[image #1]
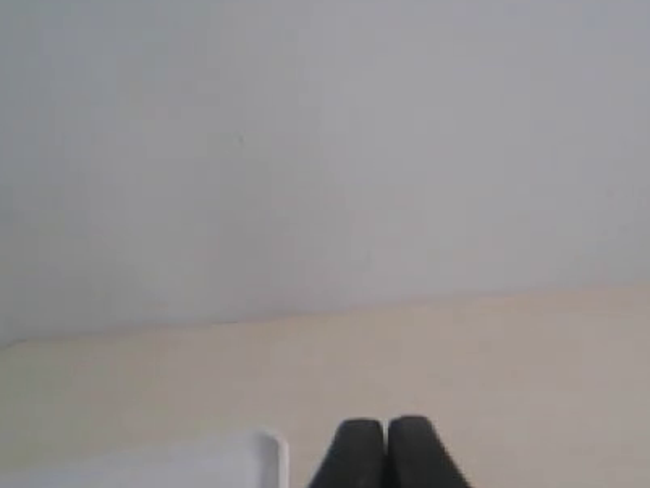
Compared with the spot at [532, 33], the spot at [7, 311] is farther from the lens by 7.1in.
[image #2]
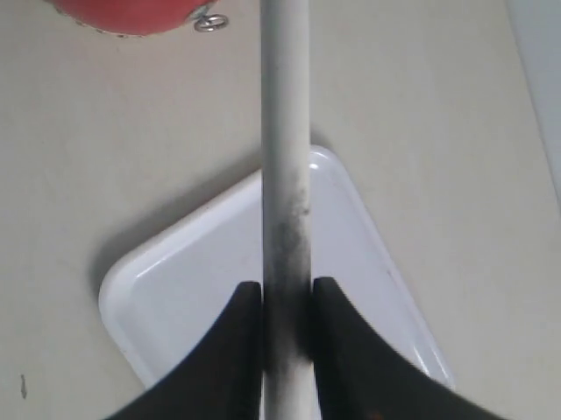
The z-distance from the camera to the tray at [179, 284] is 11.3in.
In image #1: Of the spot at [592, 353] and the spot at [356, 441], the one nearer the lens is the spot at [356, 441].
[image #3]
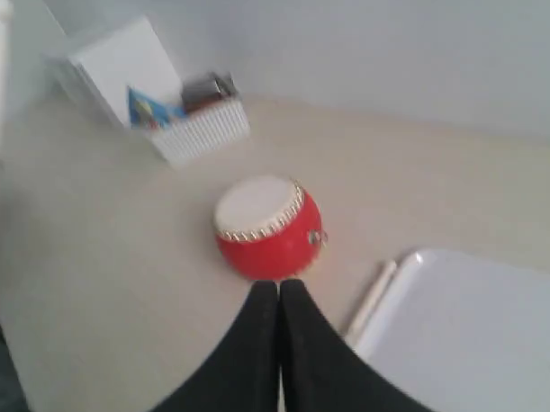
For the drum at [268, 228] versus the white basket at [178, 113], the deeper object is the white basket.
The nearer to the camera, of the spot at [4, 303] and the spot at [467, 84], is the spot at [467, 84].
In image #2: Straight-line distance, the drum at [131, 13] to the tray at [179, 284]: 6.5in.
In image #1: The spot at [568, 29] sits 23.4in from the camera.
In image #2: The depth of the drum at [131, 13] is 8.8in.
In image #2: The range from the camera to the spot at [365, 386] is 2.7in.
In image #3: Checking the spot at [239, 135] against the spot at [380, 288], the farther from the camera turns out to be the spot at [239, 135].
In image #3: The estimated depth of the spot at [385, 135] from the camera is 29.2in.
